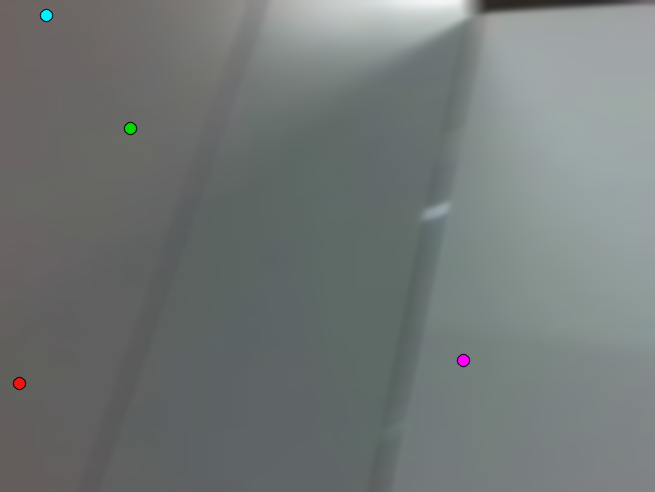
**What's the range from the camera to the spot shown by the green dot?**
53.3cm

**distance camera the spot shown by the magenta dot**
90.0cm

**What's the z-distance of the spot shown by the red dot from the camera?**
45.7cm

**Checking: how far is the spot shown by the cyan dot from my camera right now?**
47.4cm

